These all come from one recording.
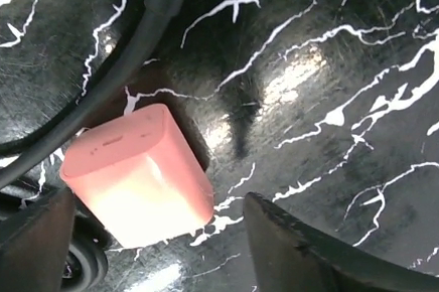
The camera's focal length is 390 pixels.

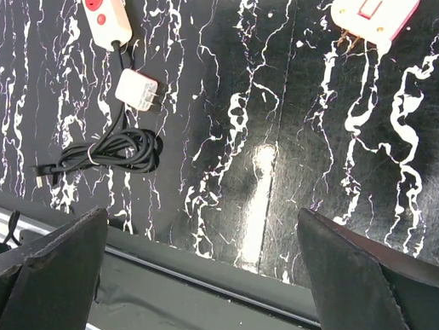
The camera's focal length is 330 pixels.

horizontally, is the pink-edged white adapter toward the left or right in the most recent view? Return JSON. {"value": "right"}
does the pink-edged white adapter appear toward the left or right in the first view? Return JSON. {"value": "left"}
